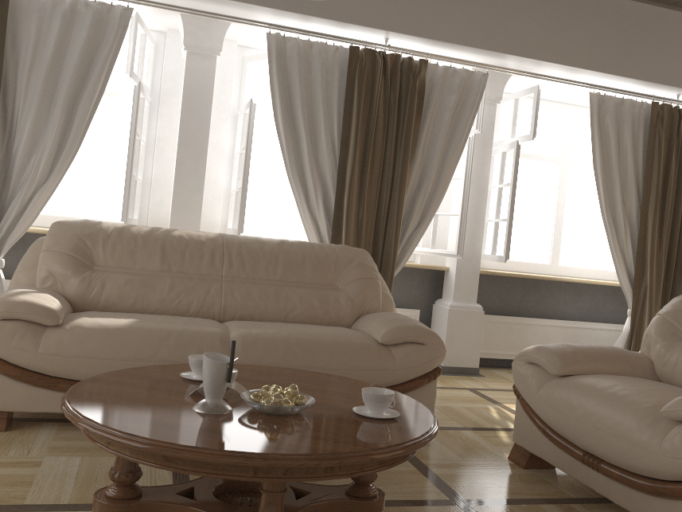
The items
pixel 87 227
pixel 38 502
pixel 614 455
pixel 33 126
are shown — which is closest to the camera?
pixel 38 502

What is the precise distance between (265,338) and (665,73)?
3.73 metres

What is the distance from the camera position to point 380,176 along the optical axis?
4716 millimetres

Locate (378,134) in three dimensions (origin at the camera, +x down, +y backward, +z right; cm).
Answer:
(-80, -468, 25)

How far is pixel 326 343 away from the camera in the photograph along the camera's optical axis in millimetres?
3310

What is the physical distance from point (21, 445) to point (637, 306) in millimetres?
4293

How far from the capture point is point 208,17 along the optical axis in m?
4.41

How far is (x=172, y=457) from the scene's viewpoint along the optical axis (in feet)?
5.86

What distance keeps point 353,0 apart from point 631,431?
3.17 meters

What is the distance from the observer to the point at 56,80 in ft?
13.9

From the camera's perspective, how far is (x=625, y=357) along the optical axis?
3.09 meters

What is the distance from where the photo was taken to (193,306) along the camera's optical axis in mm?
3623

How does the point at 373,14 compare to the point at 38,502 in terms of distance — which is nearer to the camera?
the point at 38,502

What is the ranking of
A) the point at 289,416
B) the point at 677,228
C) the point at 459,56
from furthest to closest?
the point at 677,228 > the point at 459,56 > the point at 289,416

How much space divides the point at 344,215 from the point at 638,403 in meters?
2.46

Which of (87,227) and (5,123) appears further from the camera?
(5,123)

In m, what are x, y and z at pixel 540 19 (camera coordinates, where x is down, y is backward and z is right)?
(-1.63, -4.82, 1.38)

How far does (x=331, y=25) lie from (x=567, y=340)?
3241 mm

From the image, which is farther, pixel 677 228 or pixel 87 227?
pixel 677 228

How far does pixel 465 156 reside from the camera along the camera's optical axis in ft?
16.8

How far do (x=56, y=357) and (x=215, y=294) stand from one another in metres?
0.90

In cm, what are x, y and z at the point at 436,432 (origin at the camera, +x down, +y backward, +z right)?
(53, -212, 29)

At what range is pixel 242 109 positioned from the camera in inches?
200
